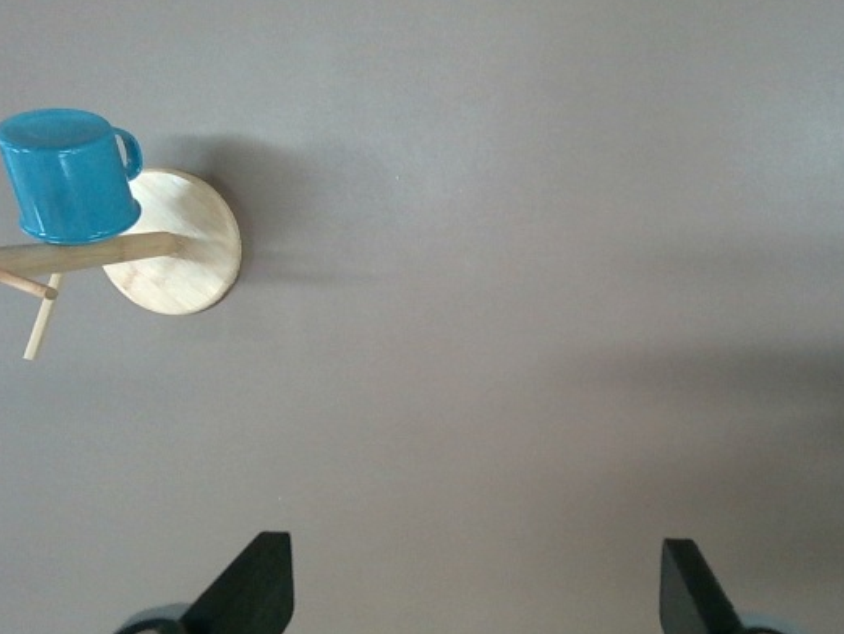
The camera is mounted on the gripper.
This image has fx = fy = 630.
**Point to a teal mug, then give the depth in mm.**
60,175, 411 mm

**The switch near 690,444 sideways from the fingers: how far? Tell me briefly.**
I can't find the switch in this picture.

